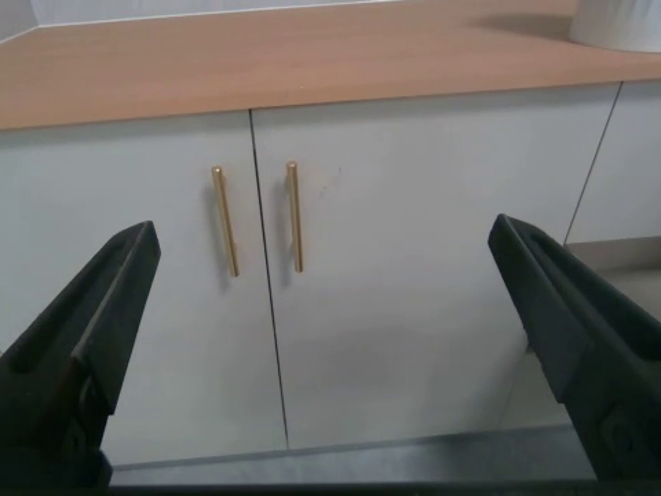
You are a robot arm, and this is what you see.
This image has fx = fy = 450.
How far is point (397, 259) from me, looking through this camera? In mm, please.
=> about 574 millimeters
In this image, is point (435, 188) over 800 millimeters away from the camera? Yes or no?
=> no
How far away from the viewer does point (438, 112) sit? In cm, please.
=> about 46.5 centimeters
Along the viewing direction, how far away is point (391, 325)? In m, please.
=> about 0.648 meters
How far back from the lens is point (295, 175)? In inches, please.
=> about 17.8 inches
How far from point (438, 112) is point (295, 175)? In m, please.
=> about 0.158 meters
